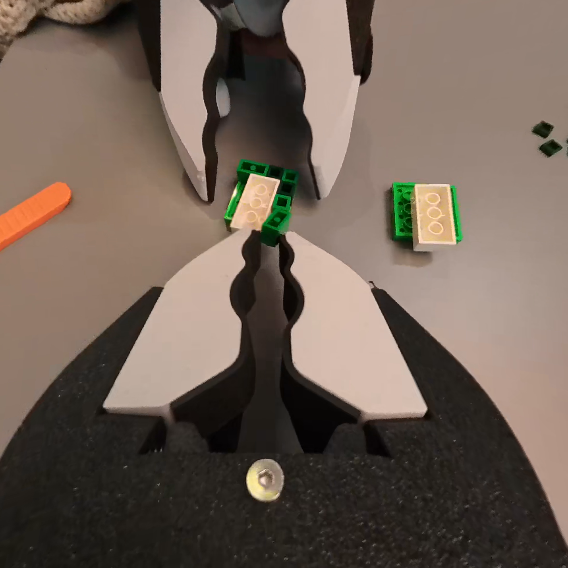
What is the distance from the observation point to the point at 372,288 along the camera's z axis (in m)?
0.097

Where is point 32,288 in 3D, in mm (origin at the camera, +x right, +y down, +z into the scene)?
(-127, 2, 157)

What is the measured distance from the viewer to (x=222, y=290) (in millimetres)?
93

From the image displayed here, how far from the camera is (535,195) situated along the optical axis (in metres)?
0.176

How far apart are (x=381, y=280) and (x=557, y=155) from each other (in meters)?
0.131

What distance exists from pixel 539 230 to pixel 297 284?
0.150 meters

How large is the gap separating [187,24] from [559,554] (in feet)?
0.623

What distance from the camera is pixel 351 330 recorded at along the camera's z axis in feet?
0.272

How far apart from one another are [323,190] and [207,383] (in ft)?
0.384

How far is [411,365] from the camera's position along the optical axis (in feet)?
0.247

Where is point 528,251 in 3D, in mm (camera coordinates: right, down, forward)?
(123, -18, 166)

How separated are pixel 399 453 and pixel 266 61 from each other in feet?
0.775

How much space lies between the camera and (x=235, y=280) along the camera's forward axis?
0.097 meters

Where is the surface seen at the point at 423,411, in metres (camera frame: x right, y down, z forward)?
(0.027, 0.025, 0.067)

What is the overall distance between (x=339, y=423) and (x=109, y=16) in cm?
31.3

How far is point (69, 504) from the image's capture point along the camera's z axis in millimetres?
48

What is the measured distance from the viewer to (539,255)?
0.166 m

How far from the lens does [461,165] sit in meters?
0.182
